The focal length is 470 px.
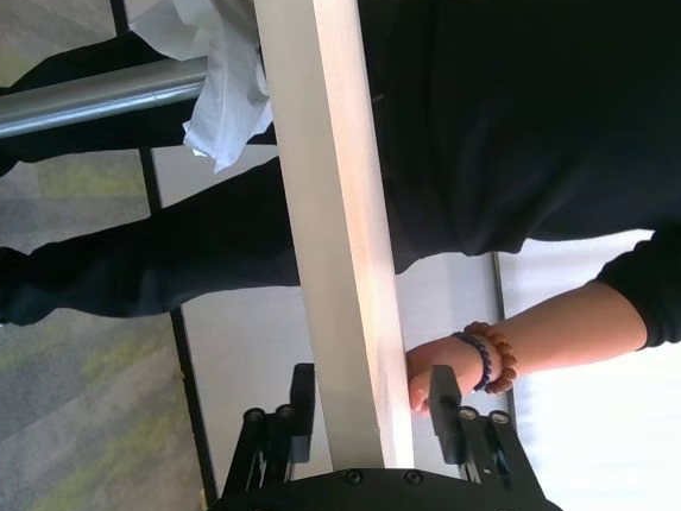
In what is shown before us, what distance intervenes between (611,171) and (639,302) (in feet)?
0.48

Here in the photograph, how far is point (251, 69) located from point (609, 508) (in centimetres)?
154.0

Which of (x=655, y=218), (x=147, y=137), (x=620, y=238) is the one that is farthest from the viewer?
(x=620, y=238)

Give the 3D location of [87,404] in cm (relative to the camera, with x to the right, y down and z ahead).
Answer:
(-59.7, 35.2, 110.0)

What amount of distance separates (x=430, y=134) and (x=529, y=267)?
87.3 centimetres

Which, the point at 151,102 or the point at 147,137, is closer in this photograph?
the point at 151,102

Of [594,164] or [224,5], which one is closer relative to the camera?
[224,5]

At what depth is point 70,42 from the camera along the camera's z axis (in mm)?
1180

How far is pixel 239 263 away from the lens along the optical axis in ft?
2.10

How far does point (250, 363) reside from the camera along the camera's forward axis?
145.3cm

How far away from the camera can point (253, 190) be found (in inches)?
24.87

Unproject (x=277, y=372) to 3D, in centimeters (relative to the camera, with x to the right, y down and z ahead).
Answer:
(-19.3, 35.9, 143.9)

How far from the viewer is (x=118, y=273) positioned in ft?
2.23

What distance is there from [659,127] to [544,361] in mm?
236

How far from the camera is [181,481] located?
1427mm

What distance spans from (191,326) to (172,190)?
0.43 m

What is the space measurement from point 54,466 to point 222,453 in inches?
24.39

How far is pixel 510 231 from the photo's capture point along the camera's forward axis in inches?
20.39

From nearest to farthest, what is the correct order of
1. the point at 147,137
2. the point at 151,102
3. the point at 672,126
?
the point at 151,102 → the point at 672,126 → the point at 147,137

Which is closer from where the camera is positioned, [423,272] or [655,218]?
[655,218]

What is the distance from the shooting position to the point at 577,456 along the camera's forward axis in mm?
1298

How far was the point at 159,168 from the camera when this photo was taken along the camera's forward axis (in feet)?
4.72

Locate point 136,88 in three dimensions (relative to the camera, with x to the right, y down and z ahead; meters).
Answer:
(-0.141, -0.115, 0.321)
